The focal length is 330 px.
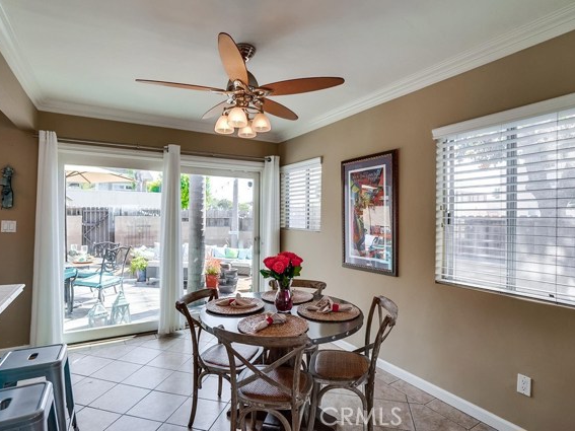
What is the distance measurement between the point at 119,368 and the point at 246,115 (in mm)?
2622

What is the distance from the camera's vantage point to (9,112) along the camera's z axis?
2723 millimetres

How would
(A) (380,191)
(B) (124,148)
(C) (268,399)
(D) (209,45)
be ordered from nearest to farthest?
(C) (268,399) → (D) (209,45) → (A) (380,191) → (B) (124,148)

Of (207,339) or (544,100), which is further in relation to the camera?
(207,339)

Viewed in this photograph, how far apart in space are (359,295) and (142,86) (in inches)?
116

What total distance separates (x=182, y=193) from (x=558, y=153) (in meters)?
3.69

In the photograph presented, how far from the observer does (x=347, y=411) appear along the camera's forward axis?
2.43 m

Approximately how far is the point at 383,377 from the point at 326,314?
1323 millimetres

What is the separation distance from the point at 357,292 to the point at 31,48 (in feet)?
11.4

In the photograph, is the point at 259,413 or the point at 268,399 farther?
the point at 259,413

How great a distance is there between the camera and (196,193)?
4.32 m

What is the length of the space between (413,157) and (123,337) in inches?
146

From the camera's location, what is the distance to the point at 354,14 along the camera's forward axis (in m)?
1.96

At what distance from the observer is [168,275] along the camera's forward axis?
3859 mm

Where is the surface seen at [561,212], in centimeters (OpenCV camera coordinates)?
(165, -2, 202)

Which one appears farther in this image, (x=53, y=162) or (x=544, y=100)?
(x=53, y=162)

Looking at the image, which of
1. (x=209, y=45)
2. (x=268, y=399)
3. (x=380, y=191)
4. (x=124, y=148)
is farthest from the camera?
(x=124, y=148)

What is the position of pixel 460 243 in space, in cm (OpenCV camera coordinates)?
(135, 22, 259)

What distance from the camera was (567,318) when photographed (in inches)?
77.6

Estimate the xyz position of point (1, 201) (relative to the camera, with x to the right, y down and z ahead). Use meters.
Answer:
(-2.85, -0.14, 3.16)

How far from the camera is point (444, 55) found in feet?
8.07

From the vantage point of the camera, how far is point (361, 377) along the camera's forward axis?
200 centimetres

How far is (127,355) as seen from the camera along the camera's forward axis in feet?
10.8
